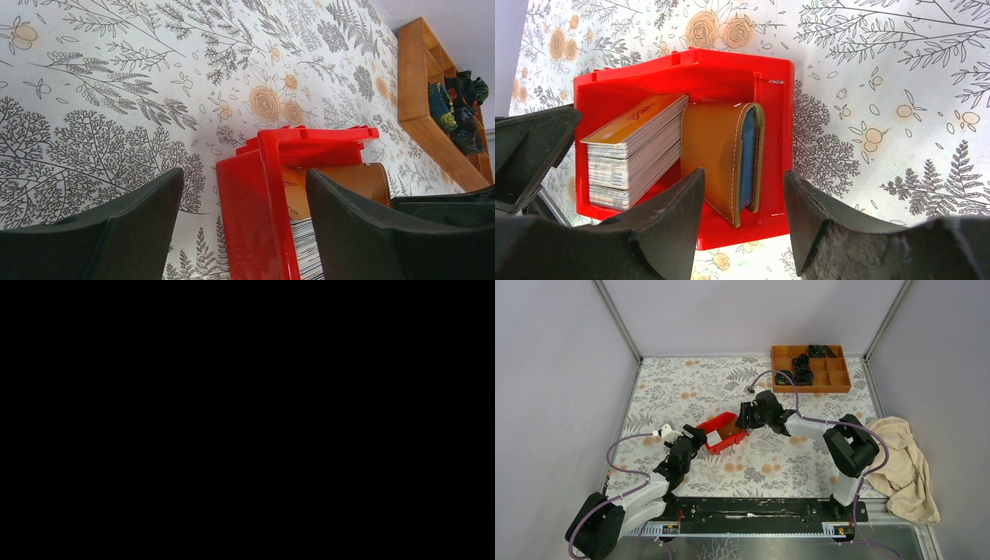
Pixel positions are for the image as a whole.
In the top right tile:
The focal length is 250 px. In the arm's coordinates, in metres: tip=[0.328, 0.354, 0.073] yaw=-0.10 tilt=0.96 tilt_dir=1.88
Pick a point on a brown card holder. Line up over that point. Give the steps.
Brown card holder: pixel (723, 157)
Where the gripper would land: (750, 172)
Error right in the image ~ -0.020 m
Error up in the image ~ 0.008 m
Image right, in the arm's axes = (cos(yaw), sin(yaw)) = (cos(-0.10), sin(-0.10)) = (0.995, -0.100)
Image up, in the arm's axes = (-sin(yaw), cos(yaw)) = (0.100, 0.995)
Move = error right * image right + error up * image up = -0.020 * (0.995, -0.100) + 0.008 * (0.100, 0.995) = (-0.019, 0.010) m
New position = tip + move = (0.328, 0.354) + (-0.019, 0.010) = (0.309, 0.364) m
Distance to move = sqrt((-0.019)**2 + 0.010**2) = 0.021 m
Already lined up (within 0.02 m)? 0.021 >= 0.02, so no
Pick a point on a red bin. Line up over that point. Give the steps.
Red bin: pixel (688, 64)
Where the gripper would land: (750, 172)
Error right in the image ~ -0.029 m
Error up in the image ~ 0.064 m
Image right, in the arm's axes = (cos(yaw), sin(yaw)) = (cos(-0.10), sin(-0.10)) = (0.995, -0.100)
Image up, in the arm's axes = (-sin(yaw), cos(yaw)) = (0.100, 0.995)
Move = error right * image right + error up * image up = -0.029 * (0.995, -0.100) + 0.064 * (0.100, 0.995) = (-0.022, 0.067) m
New position = tip + move = (0.328, 0.354) + (-0.022, 0.067) = (0.306, 0.421) m
Distance to move = sqrt((-0.022)**2 + 0.067**2) = 0.071 m
Already lined up (within 0.02 m)? 0.071 >= 0.02, so no
